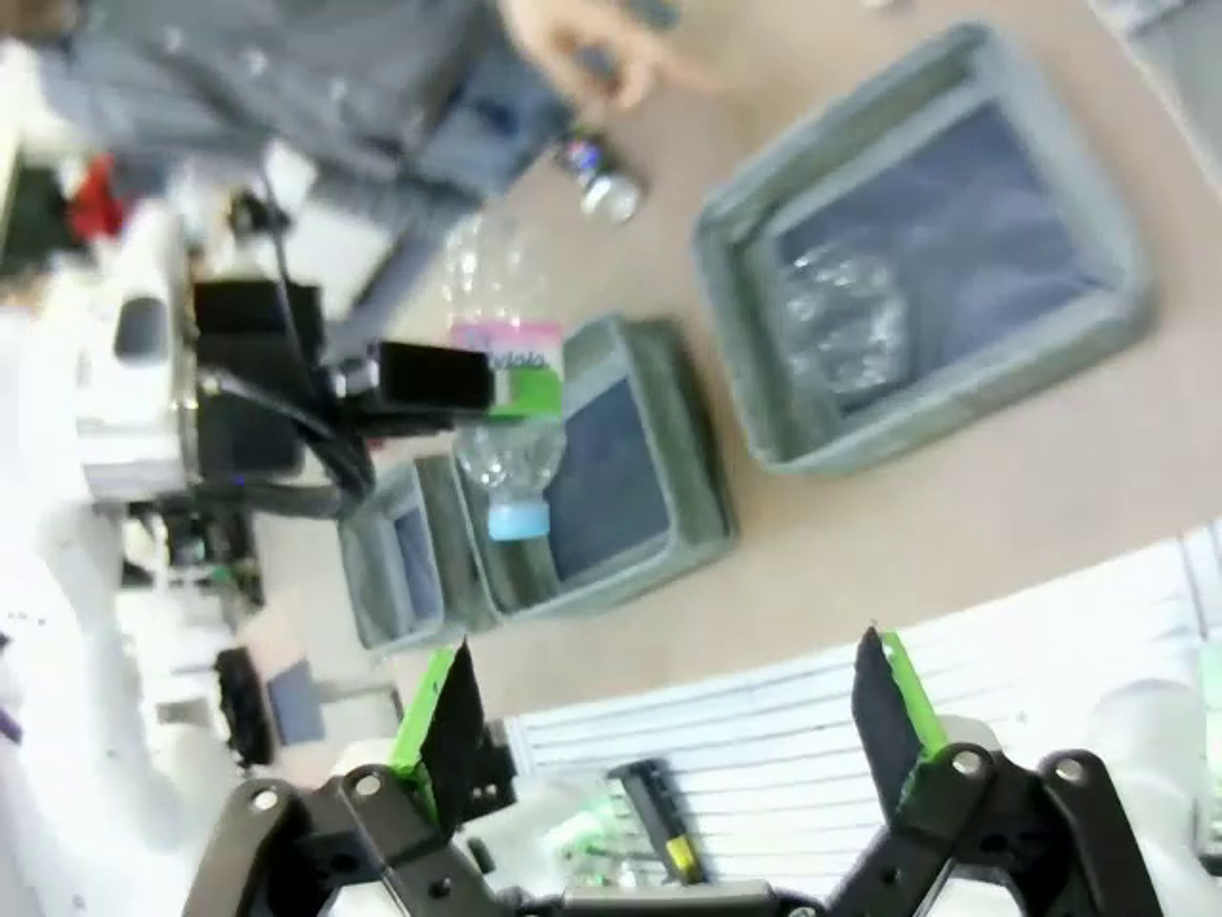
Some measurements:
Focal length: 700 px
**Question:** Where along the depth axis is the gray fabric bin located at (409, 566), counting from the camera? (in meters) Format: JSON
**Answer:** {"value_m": 1.017}

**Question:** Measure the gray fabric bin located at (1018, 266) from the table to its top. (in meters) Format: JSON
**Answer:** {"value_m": 0.084}

